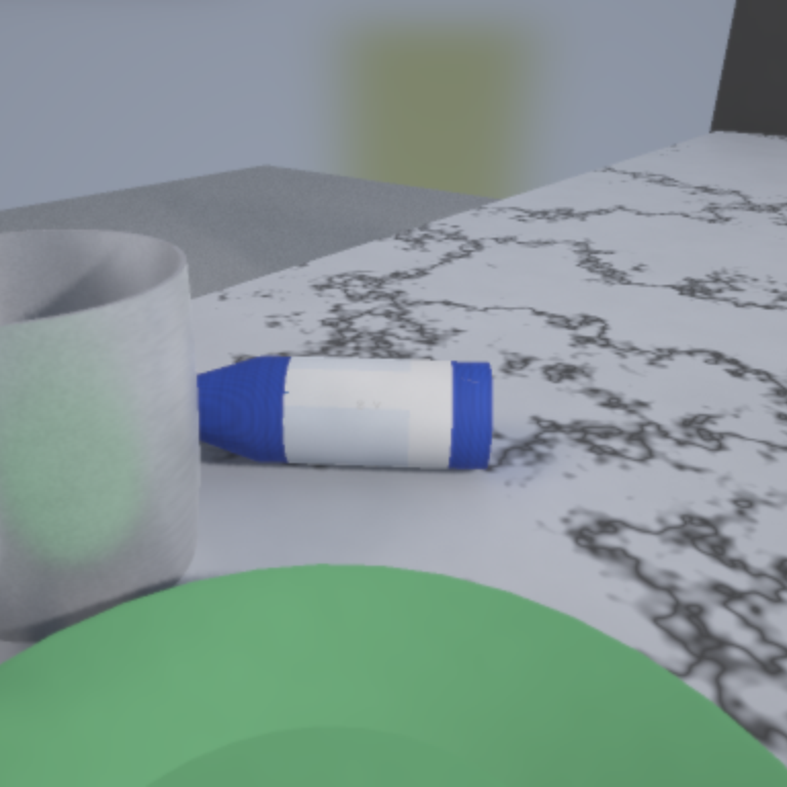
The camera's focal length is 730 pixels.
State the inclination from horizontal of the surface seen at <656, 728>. approx. 15 degrees
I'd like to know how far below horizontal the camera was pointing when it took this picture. approx. 26 degrees
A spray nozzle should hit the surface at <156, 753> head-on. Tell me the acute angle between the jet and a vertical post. approx. 21 degrees
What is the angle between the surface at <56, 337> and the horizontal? approx. 90 degrees
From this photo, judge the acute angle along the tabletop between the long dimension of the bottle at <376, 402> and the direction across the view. approx. 2 degrees
